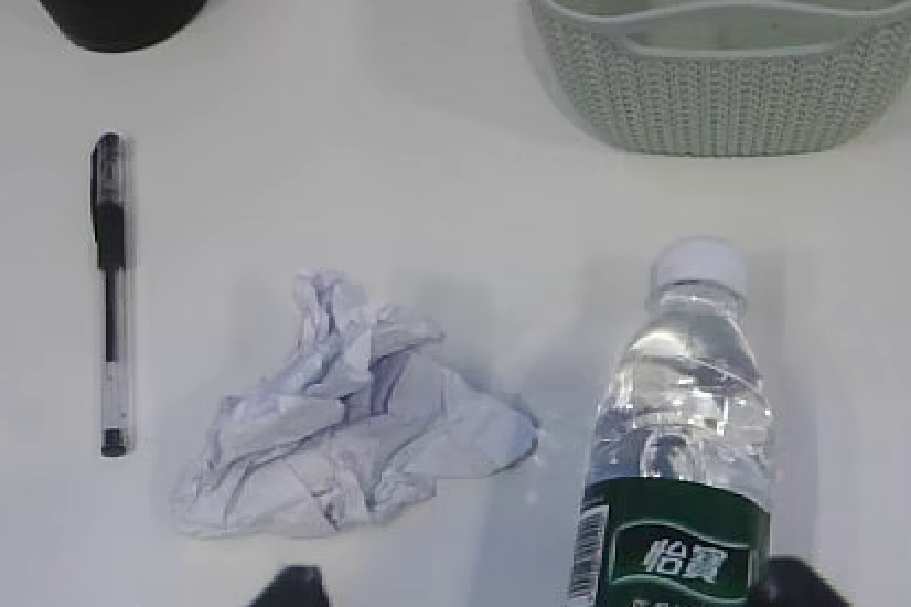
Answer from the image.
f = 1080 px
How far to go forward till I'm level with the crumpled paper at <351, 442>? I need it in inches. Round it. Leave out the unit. 9
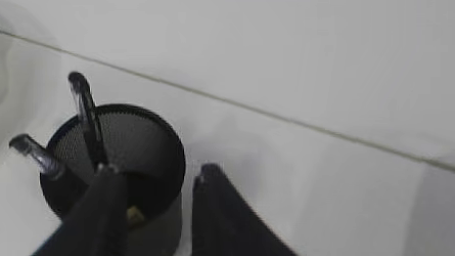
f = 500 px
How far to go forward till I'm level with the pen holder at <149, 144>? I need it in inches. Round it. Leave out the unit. 7
